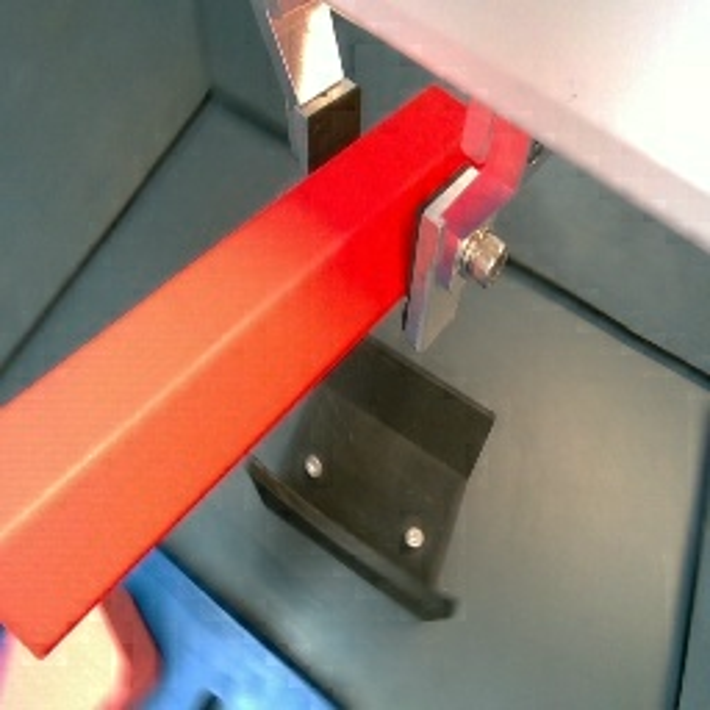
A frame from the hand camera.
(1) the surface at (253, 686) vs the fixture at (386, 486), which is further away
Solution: fixture at (386, 486)
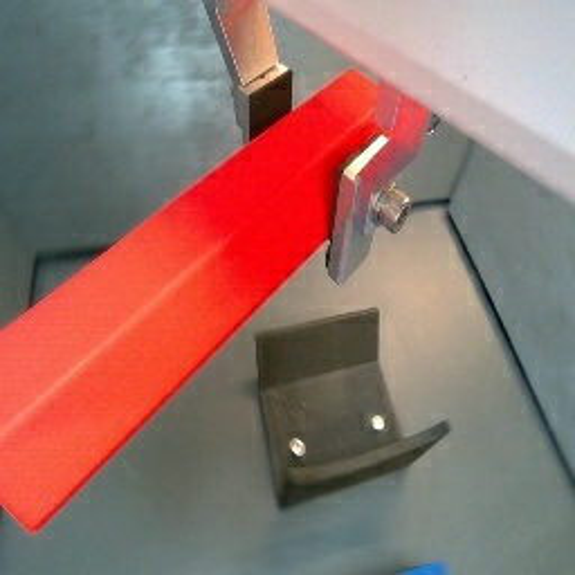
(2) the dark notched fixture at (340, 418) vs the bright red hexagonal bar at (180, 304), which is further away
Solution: dark notched fixture
